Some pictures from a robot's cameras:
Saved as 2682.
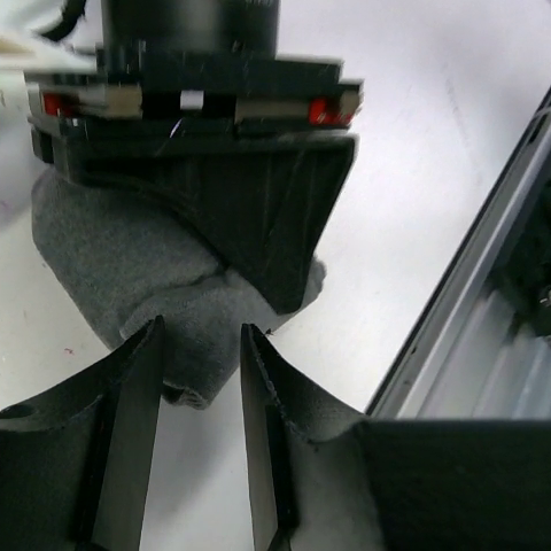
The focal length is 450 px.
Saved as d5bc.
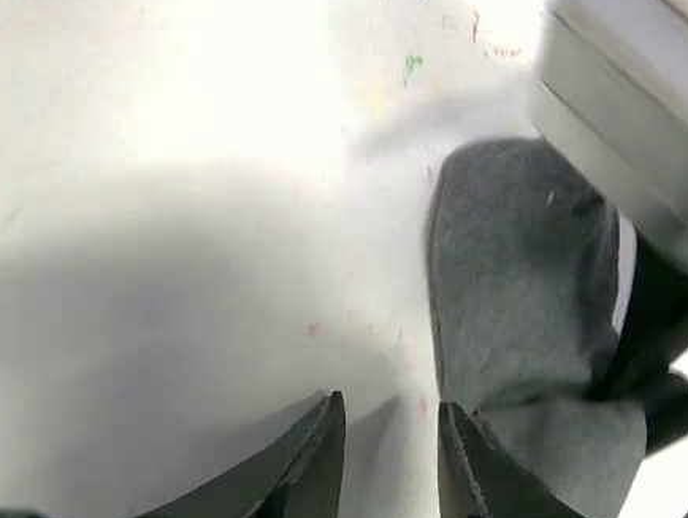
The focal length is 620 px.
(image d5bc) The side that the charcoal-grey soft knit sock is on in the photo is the right.
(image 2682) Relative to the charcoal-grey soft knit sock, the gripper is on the right.
